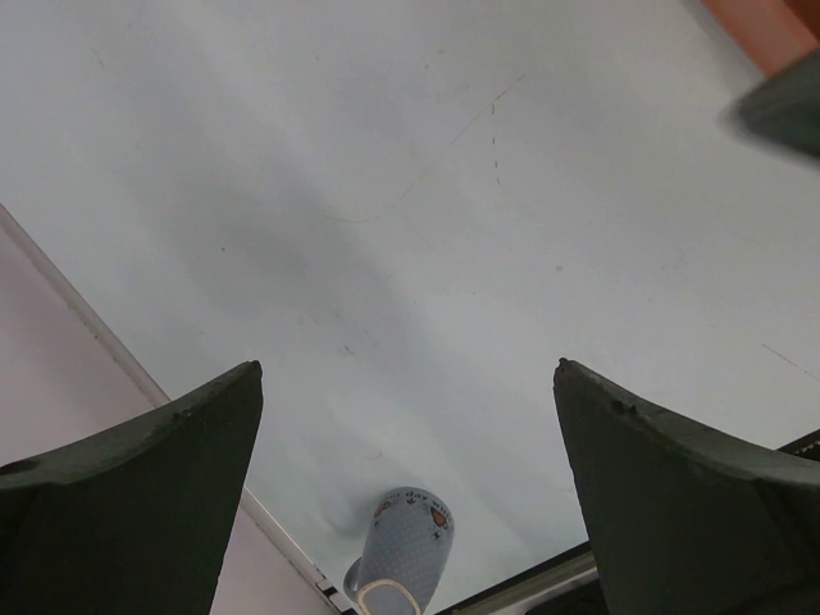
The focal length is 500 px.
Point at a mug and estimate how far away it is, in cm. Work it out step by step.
Location: (409, 545)
Opposite edges: (366, 540), (441, 574)
Span in pixels = √((441 - 366)² + (574 - 540)²) = 82 px
Actual span ≈ 6.2 cm
Distance = focal length × actual span / span in pixels = 500 × 6.2 / 82 = 37.8 cm
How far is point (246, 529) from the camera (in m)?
0.487
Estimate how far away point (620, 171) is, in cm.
32.0
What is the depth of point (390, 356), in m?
0.390
